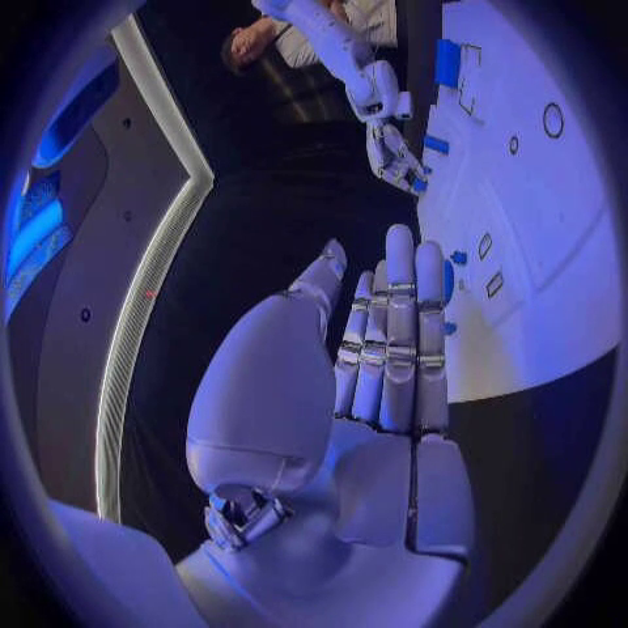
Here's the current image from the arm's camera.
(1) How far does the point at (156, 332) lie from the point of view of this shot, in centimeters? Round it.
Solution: Close to 93 cm.
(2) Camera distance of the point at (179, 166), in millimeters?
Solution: 1112 mm, roughly.
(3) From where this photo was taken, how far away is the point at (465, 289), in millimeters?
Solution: The point at (465, 289) sits about 177 mm away.
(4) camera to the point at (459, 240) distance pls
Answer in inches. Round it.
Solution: It's roughly 7 in from the lens.
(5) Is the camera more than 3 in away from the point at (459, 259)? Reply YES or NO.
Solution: YES
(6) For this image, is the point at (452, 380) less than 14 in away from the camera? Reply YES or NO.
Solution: YES
